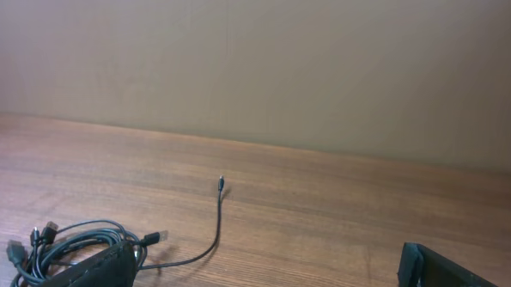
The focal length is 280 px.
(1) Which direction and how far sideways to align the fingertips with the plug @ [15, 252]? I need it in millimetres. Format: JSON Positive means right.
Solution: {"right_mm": -281}
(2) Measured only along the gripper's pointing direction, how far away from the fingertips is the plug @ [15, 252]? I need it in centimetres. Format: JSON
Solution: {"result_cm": 15.6}
